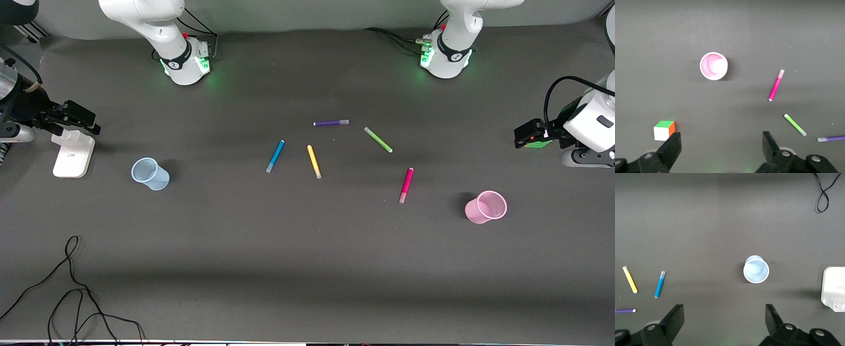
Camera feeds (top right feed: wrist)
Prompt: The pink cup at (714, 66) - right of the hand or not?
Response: No

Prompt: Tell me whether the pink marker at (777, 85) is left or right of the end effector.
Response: Right

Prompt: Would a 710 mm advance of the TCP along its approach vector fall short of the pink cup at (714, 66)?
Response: No

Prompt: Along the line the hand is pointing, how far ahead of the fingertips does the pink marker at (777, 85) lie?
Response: 39.4 cm

